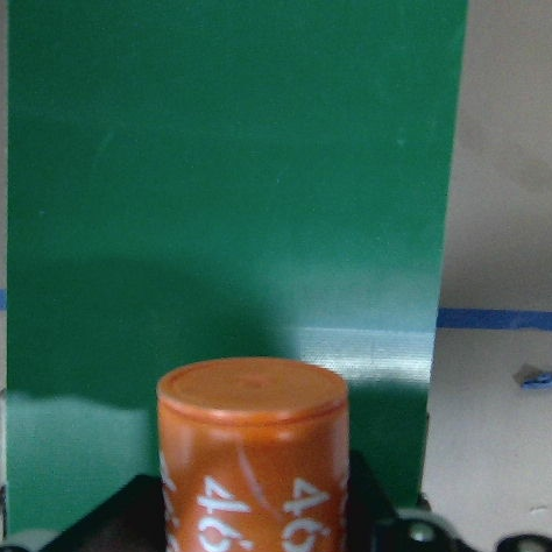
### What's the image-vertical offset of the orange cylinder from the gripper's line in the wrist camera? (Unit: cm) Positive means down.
-3.0

